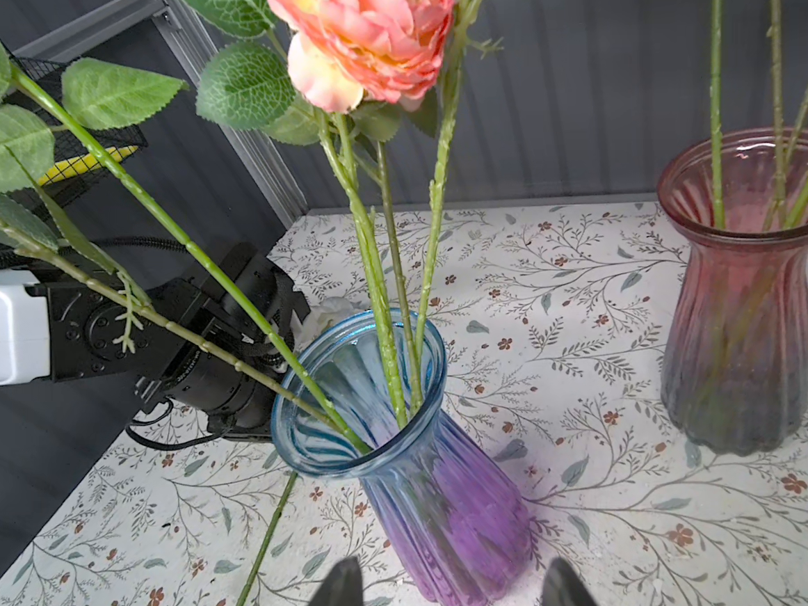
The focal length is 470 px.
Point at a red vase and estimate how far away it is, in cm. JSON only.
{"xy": [738, 347], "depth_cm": 29.9}
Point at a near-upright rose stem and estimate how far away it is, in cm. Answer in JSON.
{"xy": [24, 83], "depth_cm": 20.0}
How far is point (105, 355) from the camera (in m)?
0.30
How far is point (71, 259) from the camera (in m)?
0.25
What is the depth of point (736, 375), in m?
0.31
